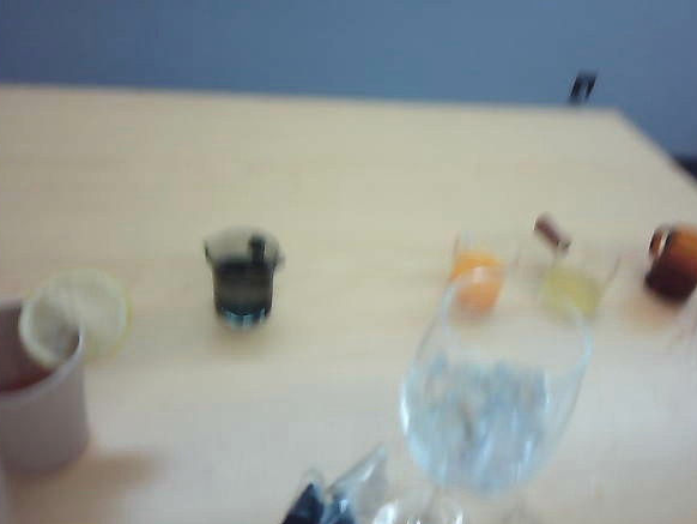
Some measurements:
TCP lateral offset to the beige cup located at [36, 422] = left: 18.3cm
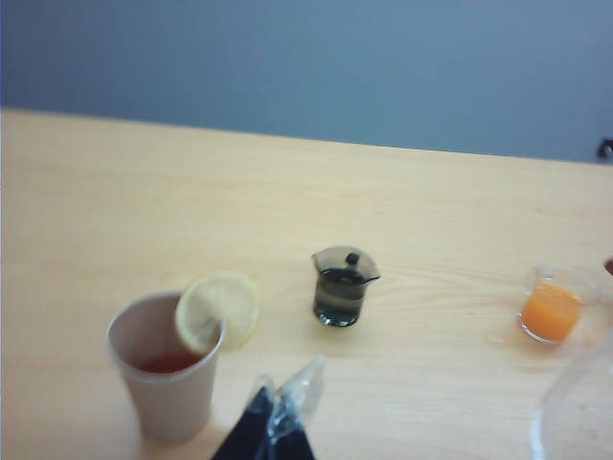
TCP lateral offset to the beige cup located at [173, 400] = left: 8.3cm
